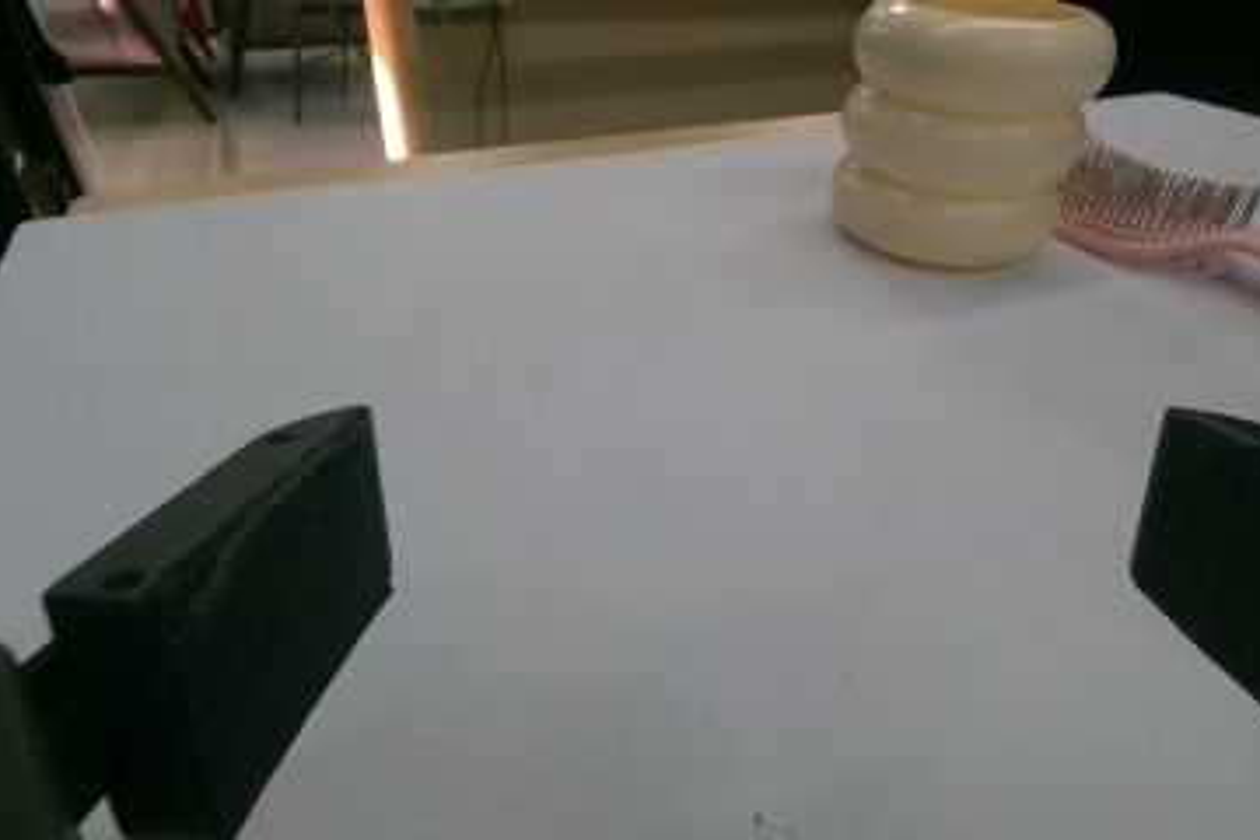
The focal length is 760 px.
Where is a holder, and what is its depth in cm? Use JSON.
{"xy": [960, 131], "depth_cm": 29.9}
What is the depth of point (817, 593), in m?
0.19
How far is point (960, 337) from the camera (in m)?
0.30
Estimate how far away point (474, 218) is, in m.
0.37
